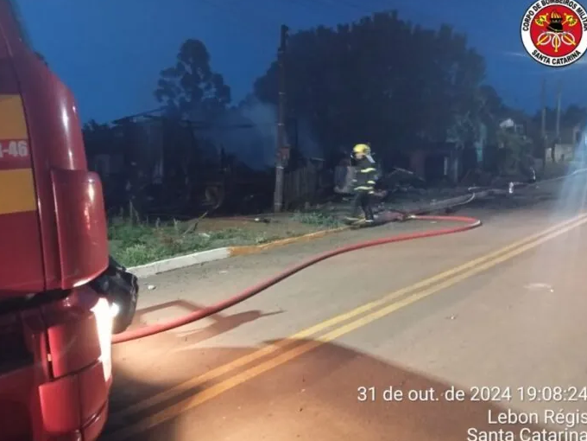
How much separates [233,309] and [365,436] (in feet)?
10.3

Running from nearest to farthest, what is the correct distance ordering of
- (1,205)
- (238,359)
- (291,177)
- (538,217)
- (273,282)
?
1. (1,205)
2. (238,359)
3. (273,282)
4. (538,217)
5. (291,177)

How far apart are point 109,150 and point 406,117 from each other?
43.3 ft

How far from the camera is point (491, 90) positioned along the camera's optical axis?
1439 inches

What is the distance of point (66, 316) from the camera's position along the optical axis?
2.33 meters

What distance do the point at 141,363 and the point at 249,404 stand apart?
125 cm

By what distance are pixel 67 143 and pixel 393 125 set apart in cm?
2674

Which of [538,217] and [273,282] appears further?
[538,217]

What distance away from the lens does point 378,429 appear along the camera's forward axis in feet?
12.4

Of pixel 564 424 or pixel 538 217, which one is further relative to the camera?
pixel 538 217

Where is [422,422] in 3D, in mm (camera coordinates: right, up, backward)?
(808, -1262, -3861)

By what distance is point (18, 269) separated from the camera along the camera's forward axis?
7.14 ft

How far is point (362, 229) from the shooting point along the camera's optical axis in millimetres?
13414

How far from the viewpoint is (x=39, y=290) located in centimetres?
224

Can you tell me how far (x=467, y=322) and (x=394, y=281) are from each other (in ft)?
6.18

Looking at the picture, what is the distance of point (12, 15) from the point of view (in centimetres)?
241

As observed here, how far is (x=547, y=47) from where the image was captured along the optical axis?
15328mm

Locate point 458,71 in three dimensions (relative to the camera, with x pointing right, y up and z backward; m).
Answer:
(8.13, 7.32, -30.33)

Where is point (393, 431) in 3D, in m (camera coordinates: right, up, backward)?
(0.61, -1.28, -3.77)

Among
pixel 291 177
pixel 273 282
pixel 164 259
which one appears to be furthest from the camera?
pixel 291 177

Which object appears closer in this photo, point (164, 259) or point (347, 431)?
point (347, 431)

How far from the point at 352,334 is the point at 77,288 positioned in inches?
137

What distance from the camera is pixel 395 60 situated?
92.3 feet
